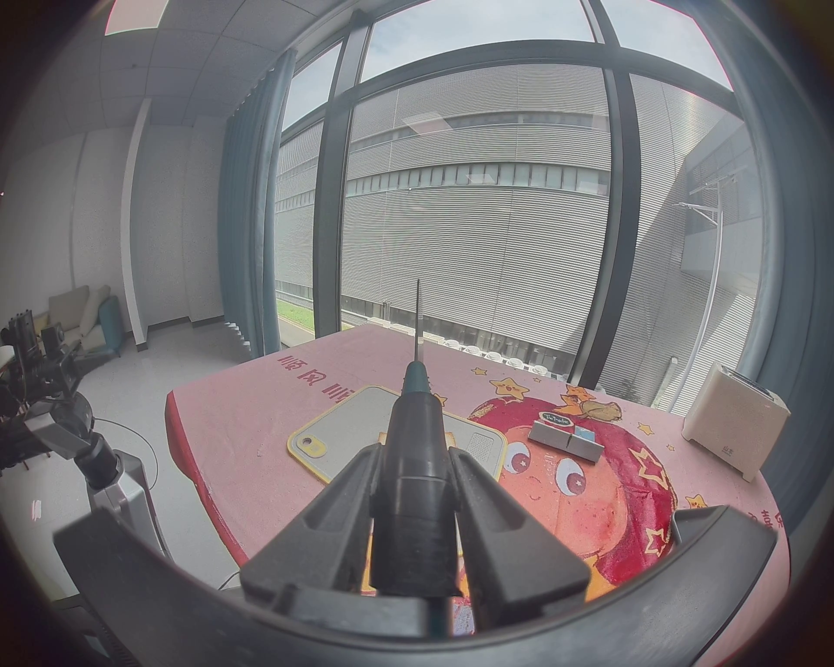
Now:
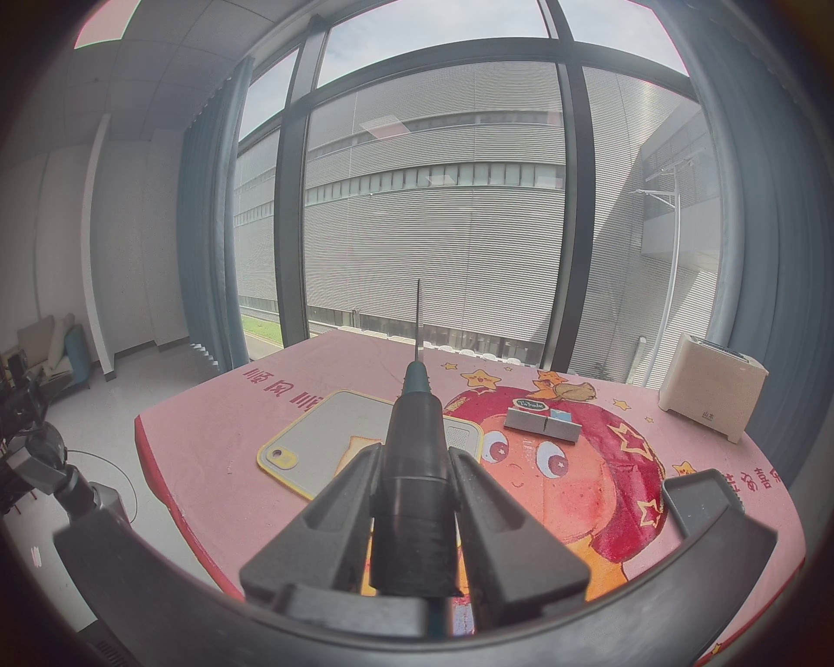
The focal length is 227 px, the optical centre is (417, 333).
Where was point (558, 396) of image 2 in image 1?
[584, 414]
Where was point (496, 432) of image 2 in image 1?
[519, 443]
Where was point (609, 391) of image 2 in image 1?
[635, 413]
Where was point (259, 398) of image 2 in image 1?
[292, 386]
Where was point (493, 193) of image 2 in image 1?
[534, 195]
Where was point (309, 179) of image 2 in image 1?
[350, 170]
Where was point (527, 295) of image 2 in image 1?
[561, 303]
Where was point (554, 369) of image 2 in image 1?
[582, 384]
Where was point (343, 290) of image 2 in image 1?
[377, 283]
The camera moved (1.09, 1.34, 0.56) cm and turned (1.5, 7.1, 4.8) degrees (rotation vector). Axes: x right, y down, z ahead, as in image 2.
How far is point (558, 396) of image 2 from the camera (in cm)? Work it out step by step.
Same point in image 1: (584, 414)
Lens distortion: too large to triangulate
Estimated depth ≈ 40.0 cm
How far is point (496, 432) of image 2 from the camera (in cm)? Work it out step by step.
Same point in image 1: (519, 443)
Lens distortion: too large to triangulate
Estimated depth ≈ 31.1 cm
